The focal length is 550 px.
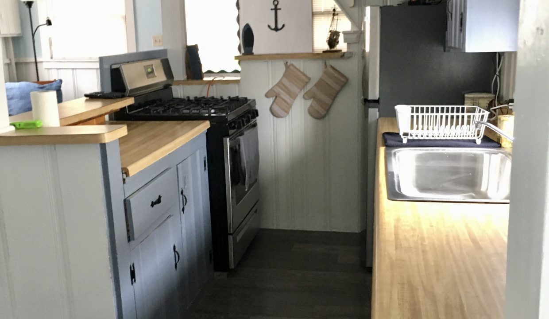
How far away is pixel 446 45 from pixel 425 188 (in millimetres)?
1320

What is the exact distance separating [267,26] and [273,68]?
1870mm

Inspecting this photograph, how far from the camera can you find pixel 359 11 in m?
3.81

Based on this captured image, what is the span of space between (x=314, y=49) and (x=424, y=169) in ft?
11.8

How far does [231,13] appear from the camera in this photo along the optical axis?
223 inches

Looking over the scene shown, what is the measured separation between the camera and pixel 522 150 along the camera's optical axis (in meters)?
0.52

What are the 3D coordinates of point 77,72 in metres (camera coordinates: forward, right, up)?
(6.00, -2.13, 0.94)

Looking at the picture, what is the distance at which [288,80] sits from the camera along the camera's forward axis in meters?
3.91

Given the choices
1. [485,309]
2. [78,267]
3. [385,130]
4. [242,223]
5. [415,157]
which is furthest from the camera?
[242,223]

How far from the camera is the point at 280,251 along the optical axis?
12.3 ft

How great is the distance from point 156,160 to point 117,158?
35 centimetres

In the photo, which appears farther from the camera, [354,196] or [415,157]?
[354,196]

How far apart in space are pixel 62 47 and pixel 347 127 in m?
3.65

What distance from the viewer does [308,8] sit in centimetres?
553

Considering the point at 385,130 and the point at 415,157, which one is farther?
the point at 385,130

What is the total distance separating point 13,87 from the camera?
4988 mm

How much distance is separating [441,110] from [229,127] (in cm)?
122

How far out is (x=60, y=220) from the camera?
1969 millimetres

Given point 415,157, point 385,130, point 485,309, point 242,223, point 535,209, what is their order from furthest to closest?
point 242,223, point 385,130, point 415,157, point 485,309, point 535,209

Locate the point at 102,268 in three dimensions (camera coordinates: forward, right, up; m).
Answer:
(1.99, -0.62, -0.39)

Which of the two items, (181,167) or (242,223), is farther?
(242,223)

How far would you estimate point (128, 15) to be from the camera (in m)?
5.78

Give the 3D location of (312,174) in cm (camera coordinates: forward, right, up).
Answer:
(407, 28, -11)
